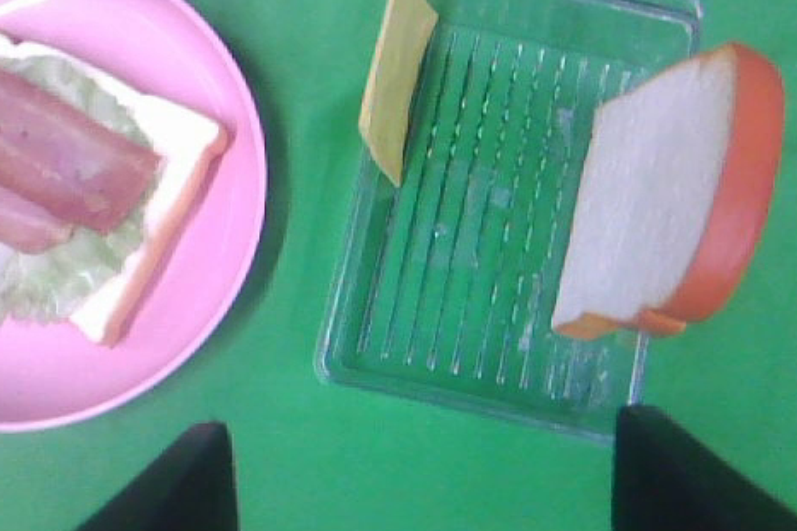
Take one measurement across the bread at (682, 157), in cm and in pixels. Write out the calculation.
Actual span ≈ 10.3 cm
Edges: (645, 330), (705, 53)
Span in the image = sqrt((705 - 645)^2 + (330 - 53)^2) = 283 px
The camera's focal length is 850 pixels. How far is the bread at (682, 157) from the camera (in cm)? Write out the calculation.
Depth = focal length * actual span / span in the image = 850 * 10.3 / 283 = 30.9 cm
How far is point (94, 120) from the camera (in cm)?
37.2
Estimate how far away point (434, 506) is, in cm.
38.4
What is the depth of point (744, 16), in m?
0.430
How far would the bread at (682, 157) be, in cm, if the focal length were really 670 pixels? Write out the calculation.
Depth = focal length * actual span / span in the image = 670 * 10.3 / 283 = 24.4 cm
